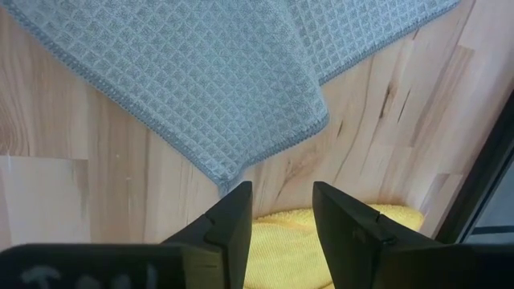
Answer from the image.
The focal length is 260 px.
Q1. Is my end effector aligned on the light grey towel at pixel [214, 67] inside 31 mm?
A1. no

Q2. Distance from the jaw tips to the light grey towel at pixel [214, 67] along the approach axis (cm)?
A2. The light grey towel at pixel [214, 67]: 7.0 cm.

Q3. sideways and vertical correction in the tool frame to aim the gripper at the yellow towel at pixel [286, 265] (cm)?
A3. To center the yellow towel at pixel [286, 265] on the tool axis, the gripper moves 1.5 cm to the right and 13.5 cm down.

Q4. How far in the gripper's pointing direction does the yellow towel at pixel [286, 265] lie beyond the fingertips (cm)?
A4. 9.3 cm in the pointing direction.

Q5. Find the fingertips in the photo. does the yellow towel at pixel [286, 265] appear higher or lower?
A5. In the photo, the yellow towel at pixel [286, 265] appears lower than the fingertips.

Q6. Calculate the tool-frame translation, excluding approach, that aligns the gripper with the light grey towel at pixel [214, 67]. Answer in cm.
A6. It's 3.7 cm to the left and 4.5 cm up in the gripper's frame.

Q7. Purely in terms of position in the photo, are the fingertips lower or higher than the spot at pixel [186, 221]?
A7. In the photo, the fingertips appear higher than the spot at pixel [186, 221].

